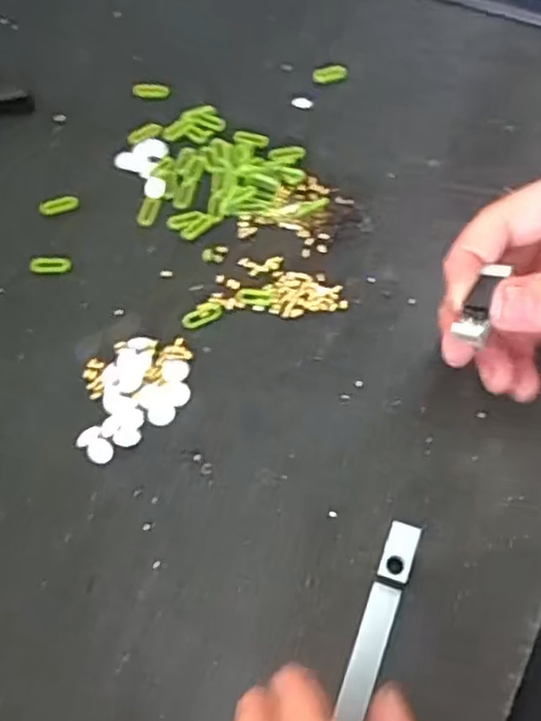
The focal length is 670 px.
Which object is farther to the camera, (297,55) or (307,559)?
(297,55)

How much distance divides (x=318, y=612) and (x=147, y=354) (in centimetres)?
15.1

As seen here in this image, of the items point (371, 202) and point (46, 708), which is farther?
point (371, 202)

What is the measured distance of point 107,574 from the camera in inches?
11.43

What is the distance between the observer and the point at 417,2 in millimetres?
466

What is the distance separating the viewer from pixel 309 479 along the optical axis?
12.12 inches

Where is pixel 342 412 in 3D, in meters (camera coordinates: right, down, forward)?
(0.034, 0.026, 0.324)

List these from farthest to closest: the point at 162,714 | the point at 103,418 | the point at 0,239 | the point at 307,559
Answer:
the point at 0,239, the point at 103,418, the point at 307,559, the point at 162,714

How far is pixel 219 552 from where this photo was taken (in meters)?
0.292

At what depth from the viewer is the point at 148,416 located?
0.325 metres

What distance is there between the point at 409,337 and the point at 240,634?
16.6 cm

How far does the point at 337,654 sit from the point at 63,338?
0.676 feet

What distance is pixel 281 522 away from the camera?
297mm

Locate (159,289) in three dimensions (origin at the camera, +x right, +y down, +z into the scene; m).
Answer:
(-0.059, -0.037, 0.362)

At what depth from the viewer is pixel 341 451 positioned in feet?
1.030

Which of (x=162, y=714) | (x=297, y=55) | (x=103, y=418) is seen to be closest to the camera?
(x=162, y=714)

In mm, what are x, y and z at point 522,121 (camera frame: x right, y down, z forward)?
(149, -139, 414)

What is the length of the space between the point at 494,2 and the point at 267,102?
157mm

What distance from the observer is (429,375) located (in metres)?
0.331

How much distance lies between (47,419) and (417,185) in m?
0.238

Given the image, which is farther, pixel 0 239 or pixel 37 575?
pixel 0 239

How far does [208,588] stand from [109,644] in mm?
48

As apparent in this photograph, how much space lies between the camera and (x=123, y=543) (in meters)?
0.297
